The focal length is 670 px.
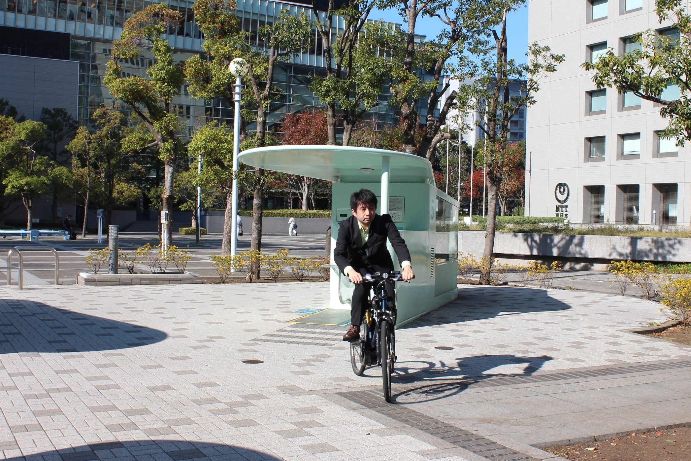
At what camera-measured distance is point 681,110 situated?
29.4 feet

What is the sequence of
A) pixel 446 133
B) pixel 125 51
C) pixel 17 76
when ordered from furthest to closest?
pixel 17 76, pixel 125 51, pixel 446 133

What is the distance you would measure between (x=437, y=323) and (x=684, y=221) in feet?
93.2

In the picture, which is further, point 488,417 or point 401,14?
point 401,14

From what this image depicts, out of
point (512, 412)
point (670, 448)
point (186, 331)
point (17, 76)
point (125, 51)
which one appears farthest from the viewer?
point (17, 76)

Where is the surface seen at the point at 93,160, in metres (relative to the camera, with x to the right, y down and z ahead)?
(-16.67, -4.61, 44.51)

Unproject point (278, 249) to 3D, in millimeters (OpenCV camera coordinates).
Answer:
(-3357, 966, 33496)

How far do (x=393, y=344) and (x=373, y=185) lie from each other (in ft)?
19.9

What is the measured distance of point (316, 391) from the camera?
6058 millimetres

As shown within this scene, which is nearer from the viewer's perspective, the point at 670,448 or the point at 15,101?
the point at 670,448

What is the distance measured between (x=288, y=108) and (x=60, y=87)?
20202 mm

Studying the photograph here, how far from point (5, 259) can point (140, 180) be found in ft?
108

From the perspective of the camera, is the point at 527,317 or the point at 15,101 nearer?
the point at 527,317

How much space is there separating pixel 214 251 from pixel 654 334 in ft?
80.5

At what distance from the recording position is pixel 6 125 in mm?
42890

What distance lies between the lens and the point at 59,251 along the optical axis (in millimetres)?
27809

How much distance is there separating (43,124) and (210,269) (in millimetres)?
28104

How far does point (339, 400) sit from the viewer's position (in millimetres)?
5743

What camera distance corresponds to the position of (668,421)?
526cm

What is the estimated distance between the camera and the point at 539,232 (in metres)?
26.5

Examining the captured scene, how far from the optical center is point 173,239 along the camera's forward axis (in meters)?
43.3

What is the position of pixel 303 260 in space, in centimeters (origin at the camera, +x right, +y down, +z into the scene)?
(-115, 82, 1835)

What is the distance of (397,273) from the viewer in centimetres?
578
